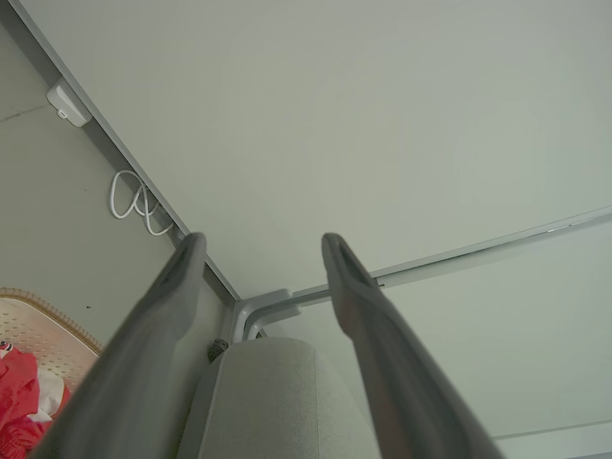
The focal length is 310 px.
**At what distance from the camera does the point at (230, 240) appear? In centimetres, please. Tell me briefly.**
From the lens, the point at (230, 240) is about 83 cm away.

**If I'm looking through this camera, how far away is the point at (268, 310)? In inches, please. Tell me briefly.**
The estimated depth of the point at (268, 310) from the camera is 39 in.

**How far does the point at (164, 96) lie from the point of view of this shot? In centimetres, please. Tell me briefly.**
From where the picture was taken, the point at (164, 96) is about 60 cm away.

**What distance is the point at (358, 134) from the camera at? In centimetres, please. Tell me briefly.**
The camera sees the point at (358, 134) at a depth of 66 cm.

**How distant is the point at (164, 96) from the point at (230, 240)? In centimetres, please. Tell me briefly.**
The Euclidean distance from the point at (230, 240) to the point at (164, 96) measures 39 cm.

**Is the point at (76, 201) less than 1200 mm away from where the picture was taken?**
Yes

